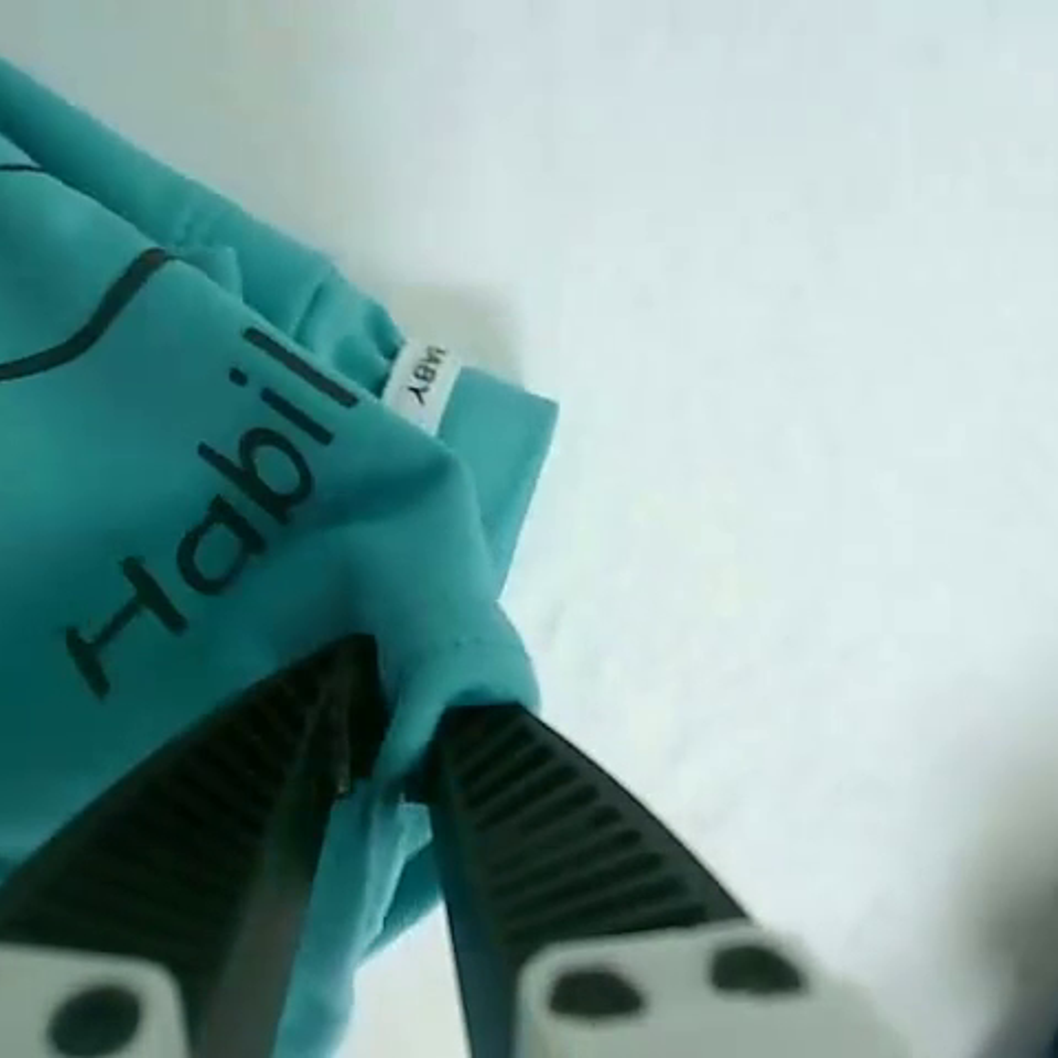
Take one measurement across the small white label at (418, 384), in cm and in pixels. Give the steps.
Actual size ≈ 1.0 cm
Opposite edges: (390, 373), (449, 396)
Size in the image = √((449 − 390)² + (396 − 373)²) = 63 px
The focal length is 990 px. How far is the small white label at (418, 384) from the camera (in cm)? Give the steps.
Distance = focal length × actual size ÷ size in the image = 990 × 1.0 ÷ 63 = 15.7 cm
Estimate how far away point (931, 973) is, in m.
0.21
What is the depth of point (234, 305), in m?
0.15
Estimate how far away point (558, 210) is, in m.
0.17
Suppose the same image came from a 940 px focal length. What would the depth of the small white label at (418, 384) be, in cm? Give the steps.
Distance = focal length × actual size ÷ size in the image = 940 × 1.0 ÷ 63 = 14.9 cm
